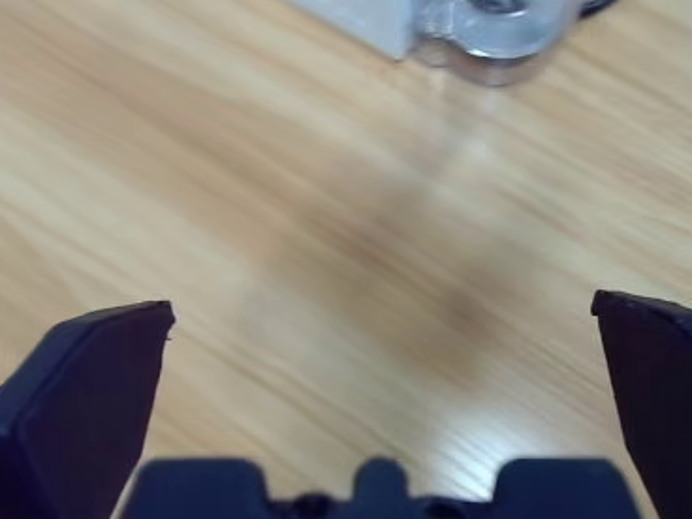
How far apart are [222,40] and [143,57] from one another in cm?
4.5

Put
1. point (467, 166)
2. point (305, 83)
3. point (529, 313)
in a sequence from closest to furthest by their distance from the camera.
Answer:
point (529, 313), point (467, 166), point (305, 83)

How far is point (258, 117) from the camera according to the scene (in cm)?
31.6

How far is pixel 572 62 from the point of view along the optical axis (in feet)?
0.977

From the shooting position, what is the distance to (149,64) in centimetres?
33.2

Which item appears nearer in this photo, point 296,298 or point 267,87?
point 296,298

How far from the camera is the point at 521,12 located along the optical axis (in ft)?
0.806

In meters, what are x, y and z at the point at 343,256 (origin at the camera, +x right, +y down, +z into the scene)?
(-0.001, -0.001, 0.293)

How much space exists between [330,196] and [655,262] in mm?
167

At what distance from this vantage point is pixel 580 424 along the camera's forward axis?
0.845 ft

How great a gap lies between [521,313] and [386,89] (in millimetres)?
138

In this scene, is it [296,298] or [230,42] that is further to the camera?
[230,42]

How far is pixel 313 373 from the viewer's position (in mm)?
281

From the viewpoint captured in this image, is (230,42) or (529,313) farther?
(230,42)

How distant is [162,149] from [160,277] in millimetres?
70

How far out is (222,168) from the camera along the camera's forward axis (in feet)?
1.026

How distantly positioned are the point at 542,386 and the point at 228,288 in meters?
0.168

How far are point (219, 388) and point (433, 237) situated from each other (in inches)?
5.31

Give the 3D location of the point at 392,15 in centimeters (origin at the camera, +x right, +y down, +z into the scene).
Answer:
(2.2, -11.2, 27.6)

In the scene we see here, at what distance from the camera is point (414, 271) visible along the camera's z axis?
0.286 m

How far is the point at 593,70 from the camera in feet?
0.968

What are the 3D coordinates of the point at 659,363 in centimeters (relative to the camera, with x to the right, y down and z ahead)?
(5.4, 1.8, 9.2)

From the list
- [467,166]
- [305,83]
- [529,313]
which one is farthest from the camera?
[305,83]
